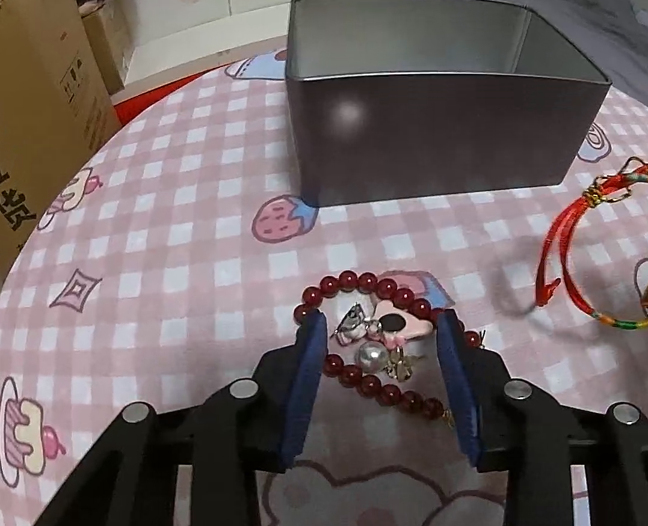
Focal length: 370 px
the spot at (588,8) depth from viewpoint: 79.0 cm
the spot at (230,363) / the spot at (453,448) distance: 8.5 cm
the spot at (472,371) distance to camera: 8.4 cm
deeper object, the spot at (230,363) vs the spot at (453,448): the spot at (230,363)
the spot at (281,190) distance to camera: 17.7 cm
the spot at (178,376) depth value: 13.2 cm
